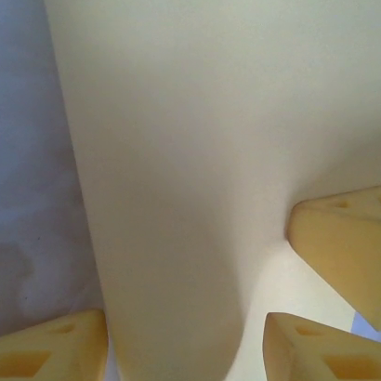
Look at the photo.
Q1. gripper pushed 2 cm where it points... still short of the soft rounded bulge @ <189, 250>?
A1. No.

